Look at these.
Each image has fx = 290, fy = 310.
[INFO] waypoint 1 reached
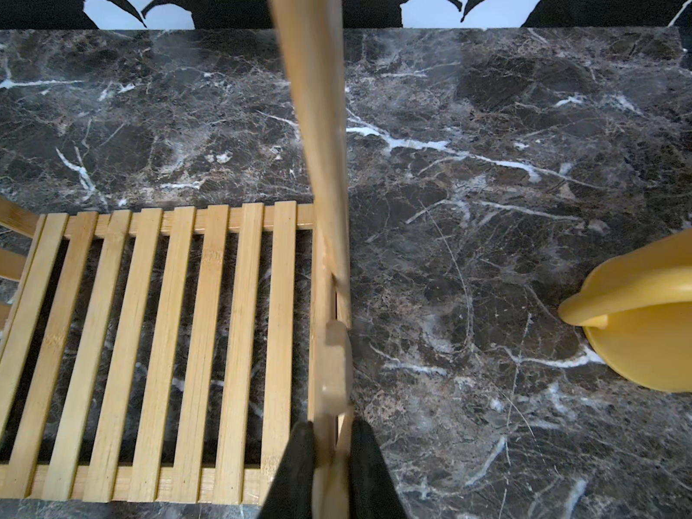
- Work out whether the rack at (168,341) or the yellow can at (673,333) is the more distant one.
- That's the rack.
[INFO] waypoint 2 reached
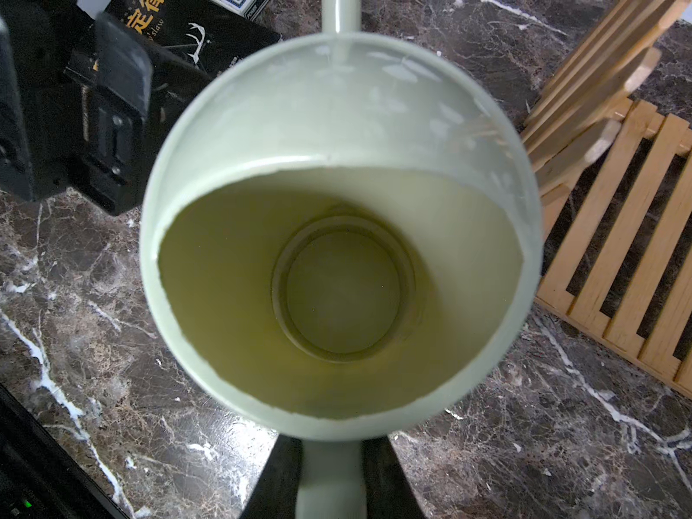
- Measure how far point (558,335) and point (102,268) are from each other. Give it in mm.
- It comes to 455 millimetres.
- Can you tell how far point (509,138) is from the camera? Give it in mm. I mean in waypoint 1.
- Roughly 290 millimetres from the viewpoint.
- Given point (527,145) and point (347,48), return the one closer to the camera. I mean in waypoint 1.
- Point (527,145) is nearer the lens.
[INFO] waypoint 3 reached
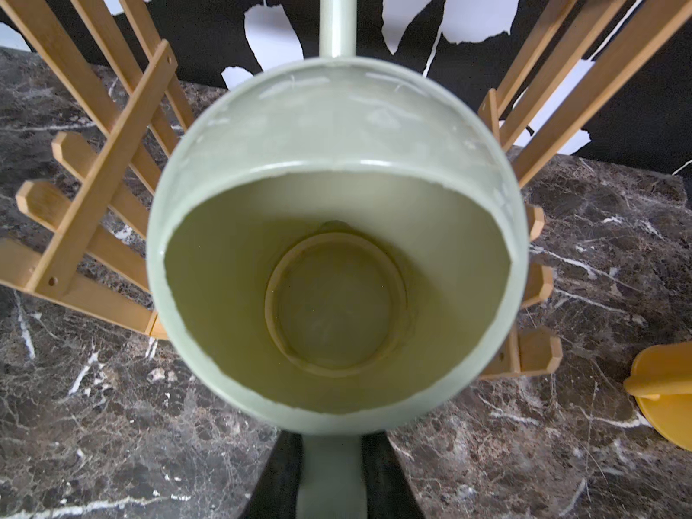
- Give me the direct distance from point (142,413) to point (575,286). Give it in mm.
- roughly 485 millimetres
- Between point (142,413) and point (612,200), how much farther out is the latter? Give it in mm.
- My estimate is 155 millimetres.
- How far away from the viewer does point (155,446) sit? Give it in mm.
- Roughly 251 millimetres.
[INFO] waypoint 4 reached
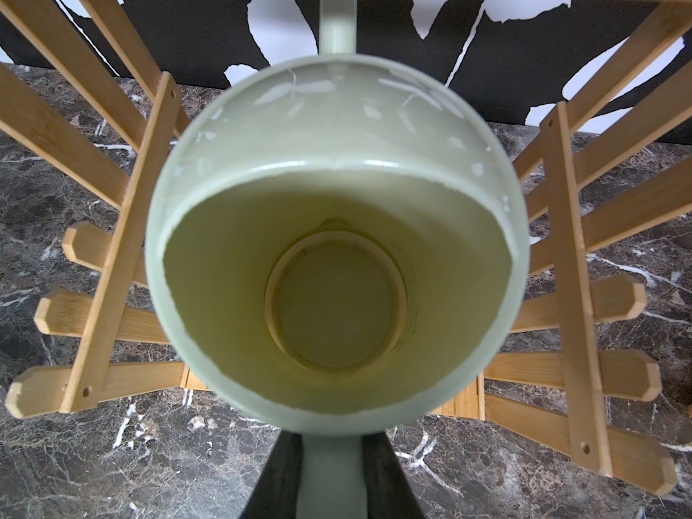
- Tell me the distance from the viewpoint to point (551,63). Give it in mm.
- 326 millimetres or so.
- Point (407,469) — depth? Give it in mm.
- It's 272 millimetres away.
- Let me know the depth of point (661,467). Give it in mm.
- 130 millimetres or so.
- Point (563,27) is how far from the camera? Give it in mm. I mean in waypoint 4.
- Depth: 296 millimetres.
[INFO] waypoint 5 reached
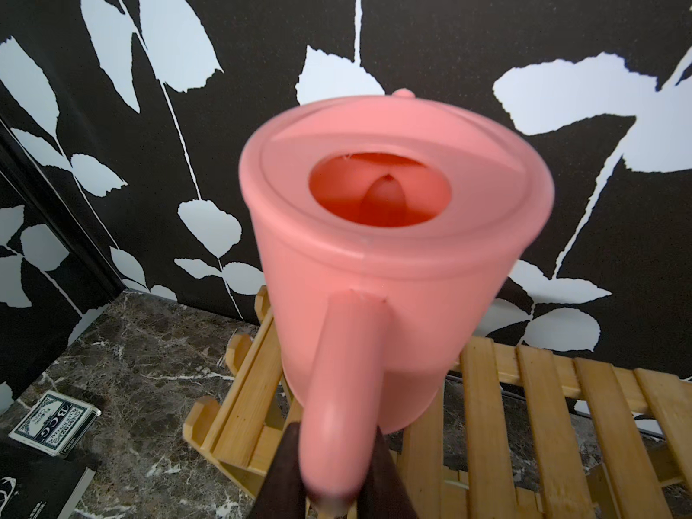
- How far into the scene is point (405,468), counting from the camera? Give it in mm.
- About 140 millimetres.
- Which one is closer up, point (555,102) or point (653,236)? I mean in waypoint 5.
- Looks like point (555,102).
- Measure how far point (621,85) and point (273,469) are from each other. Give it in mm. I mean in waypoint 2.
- I'd say 197 millimetres.
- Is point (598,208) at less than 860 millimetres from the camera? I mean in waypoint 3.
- Yep
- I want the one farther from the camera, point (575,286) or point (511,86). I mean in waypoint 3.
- Point (575,286), it's more distant.
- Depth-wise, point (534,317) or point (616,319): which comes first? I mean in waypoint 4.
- Pretty sure it's point (616,319).
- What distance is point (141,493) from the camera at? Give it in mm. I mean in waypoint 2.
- Somewhere near 252 millimetres.
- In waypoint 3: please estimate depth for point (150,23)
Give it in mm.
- 224 millimetres or so.
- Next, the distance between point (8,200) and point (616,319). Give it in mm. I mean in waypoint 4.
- ~574 millimetres
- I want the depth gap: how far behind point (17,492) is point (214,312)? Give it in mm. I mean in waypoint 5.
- Roughly 217 millimetres farther from the camera.
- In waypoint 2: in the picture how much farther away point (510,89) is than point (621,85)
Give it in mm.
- 184 millimetres more distance.
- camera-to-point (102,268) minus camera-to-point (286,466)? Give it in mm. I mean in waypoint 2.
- 221 millimetres farther.
